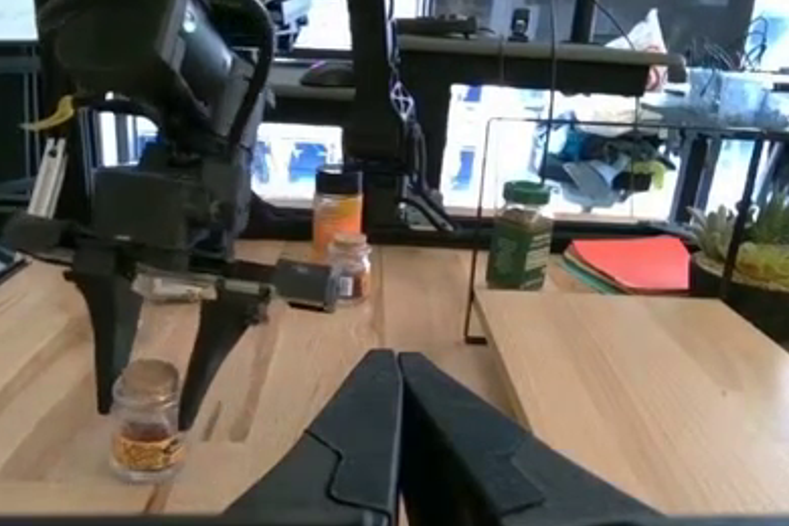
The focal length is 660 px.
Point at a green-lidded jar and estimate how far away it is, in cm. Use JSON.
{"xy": [522, 225], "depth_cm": 60.0}
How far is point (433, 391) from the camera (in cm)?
8.8
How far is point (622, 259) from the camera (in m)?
0.686
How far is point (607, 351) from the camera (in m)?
0.430
